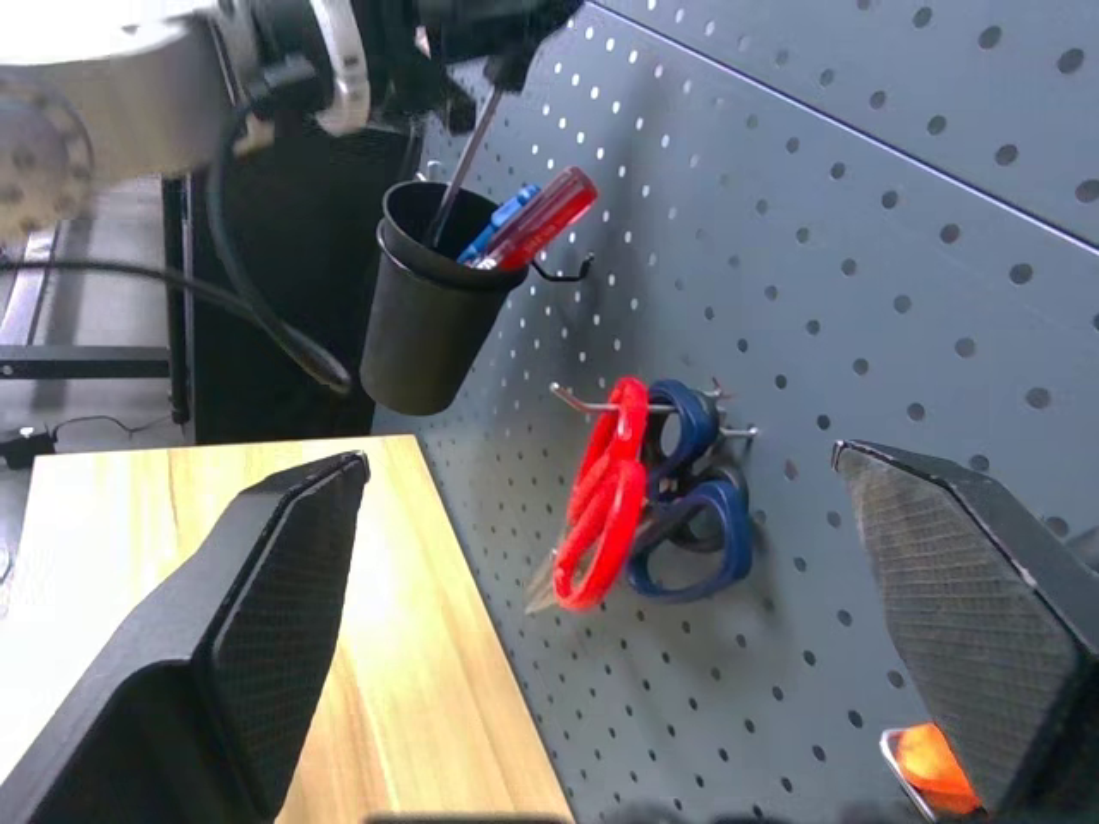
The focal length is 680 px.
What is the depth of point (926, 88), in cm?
20.2
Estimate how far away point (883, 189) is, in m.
0.21
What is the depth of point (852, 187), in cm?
22.4
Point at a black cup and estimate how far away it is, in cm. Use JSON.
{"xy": [437, 308], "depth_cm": 34.9}
